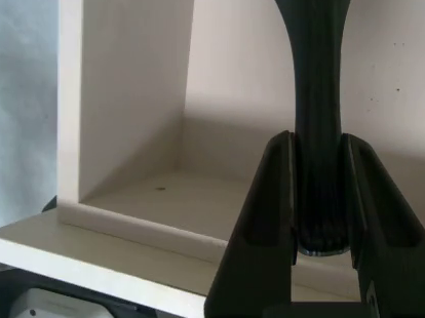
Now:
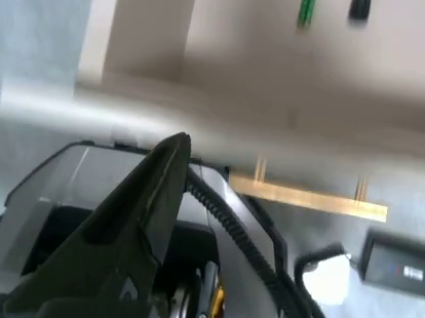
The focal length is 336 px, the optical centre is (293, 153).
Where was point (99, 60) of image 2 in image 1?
[73, 188]
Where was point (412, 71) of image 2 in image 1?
out of view
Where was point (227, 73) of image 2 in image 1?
[232, 129]
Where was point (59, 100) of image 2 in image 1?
[27, 259]
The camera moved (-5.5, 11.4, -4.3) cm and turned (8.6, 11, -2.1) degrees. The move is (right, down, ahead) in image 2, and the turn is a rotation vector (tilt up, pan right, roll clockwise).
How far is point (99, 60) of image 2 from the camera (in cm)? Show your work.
Same point in image 1: (73, 188)
Lens distortion: small
Corrected for the turn = (73, 188) rotated by (-8.6, -11, 2.1) degrees = (-45, 240)
Parallax in y = 240 - 60 = 180 px
Pixels from centre = 240 - 153 = 87 px
Depth = (focal length * move down - pixels from centre * move ahead) / parallax = (336 * 11.4 - 87 * (-4.3)) / 180 = (3830.4 - (-374.1)) / 180 = 4204.5 / 180 = 23.4 cm
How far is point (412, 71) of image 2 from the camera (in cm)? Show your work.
Same point in image 1: out of view, so can't triangulate
Estimated depth: about 36.8 cm
